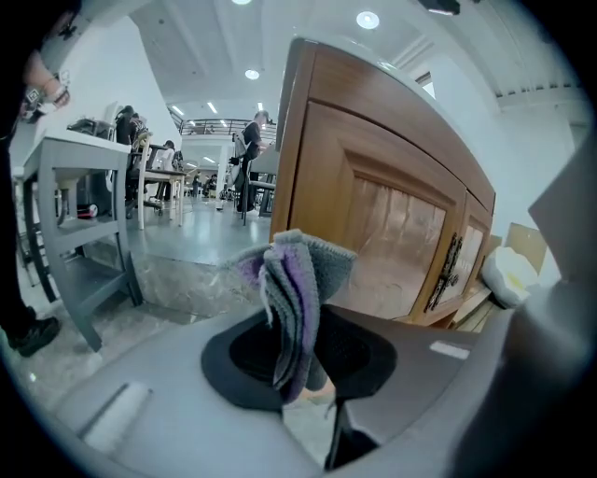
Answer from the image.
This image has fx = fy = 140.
How far back from the lens is the cloth at (297, 281) (cm)? Just the number.
Answer: 7.5
Estimate how far from the lens the spot at (409, 186) is. [cm] Just the number.
Answer: 12.4
Which is more close to camera, the spot at (354, 303) or the spot at (286, 332)?
Answer: spot at (286, 332)
quick check: the spot at (287, 146) or the spot at (308, 223) closer to cam?
Answer: spot at (287, 146)
